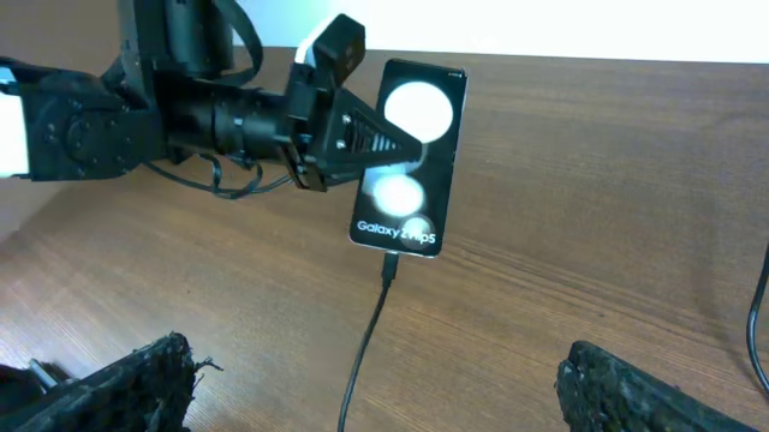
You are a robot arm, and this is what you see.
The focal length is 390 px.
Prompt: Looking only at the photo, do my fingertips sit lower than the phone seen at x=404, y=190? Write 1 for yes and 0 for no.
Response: 1.

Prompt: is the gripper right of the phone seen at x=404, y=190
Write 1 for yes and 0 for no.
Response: 0

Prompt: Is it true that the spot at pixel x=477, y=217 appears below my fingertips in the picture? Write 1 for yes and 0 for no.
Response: 0.

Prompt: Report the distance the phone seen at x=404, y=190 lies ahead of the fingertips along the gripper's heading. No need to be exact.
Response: ~8 in.

